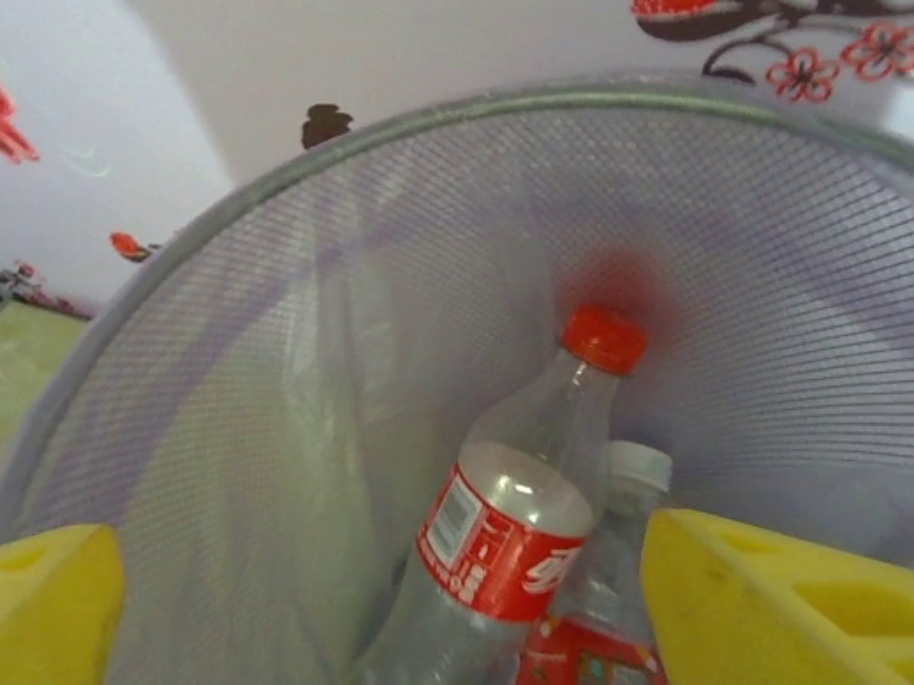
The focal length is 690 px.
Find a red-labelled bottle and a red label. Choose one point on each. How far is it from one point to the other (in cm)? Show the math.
Red-labelled bottle: at (522, 500), depth ~ 26.7 cm
Red label: at (497, 566), depth ~ 26.6 cm
Difference across the image ~ 2.7 cm
Depth difference = 26.7 - 26.6 = 0.1 cm
Straight-line distance = sqrt(difference across the image**2 + depth difference**2) = sqrt(2.7**2 + 0.1**2) = 2.7 cm
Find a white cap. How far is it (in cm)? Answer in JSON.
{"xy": [638, 464], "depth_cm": 28.9}
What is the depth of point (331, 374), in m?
0.269
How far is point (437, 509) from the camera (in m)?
0.287
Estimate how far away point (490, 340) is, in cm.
29.0
